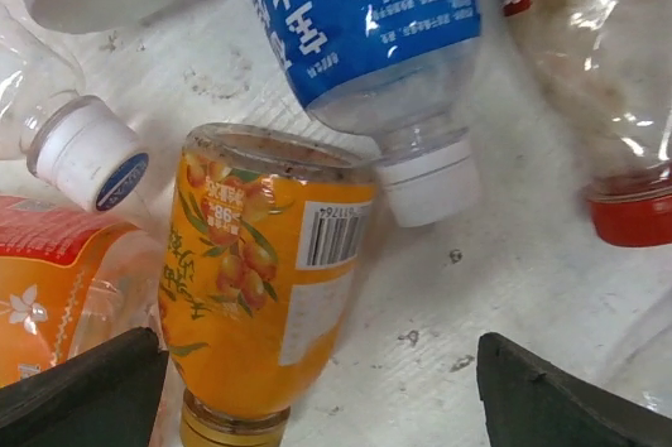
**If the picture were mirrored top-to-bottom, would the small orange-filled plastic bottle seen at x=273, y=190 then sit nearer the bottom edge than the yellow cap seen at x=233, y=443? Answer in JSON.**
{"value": "yes"}

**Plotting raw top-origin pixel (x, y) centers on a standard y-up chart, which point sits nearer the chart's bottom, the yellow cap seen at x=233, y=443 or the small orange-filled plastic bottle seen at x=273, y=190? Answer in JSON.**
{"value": "the small orange-filled plastic bottle"}

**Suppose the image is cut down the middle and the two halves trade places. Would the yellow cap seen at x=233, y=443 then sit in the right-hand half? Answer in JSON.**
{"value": "yes"}

